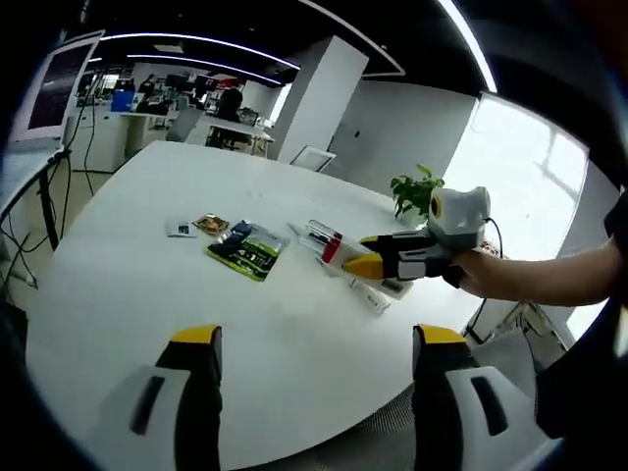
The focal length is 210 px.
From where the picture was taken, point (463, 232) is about 20 cm away.
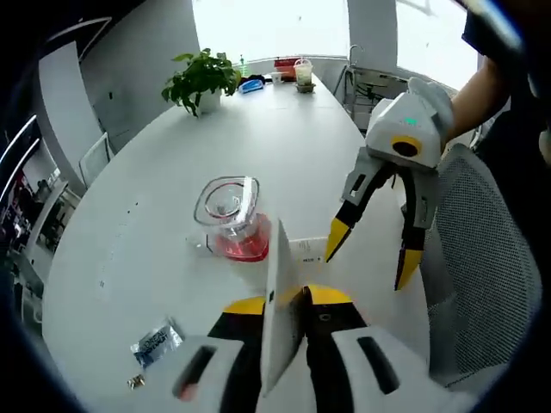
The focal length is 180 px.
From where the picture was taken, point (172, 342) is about 17 cm away.
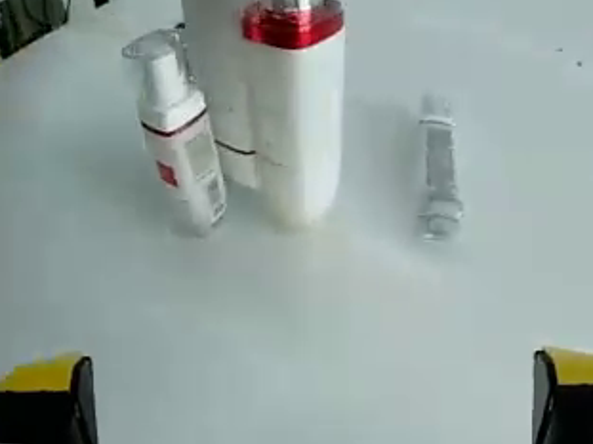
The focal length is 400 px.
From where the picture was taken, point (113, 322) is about 21 cm away.
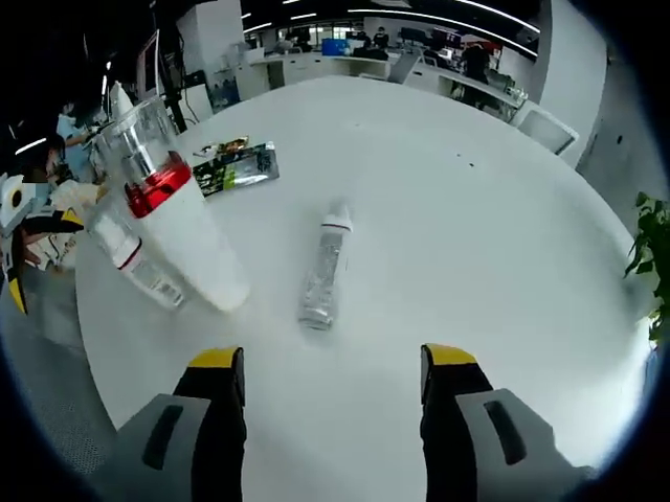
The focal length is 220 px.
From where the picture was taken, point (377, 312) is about 17 cm away.
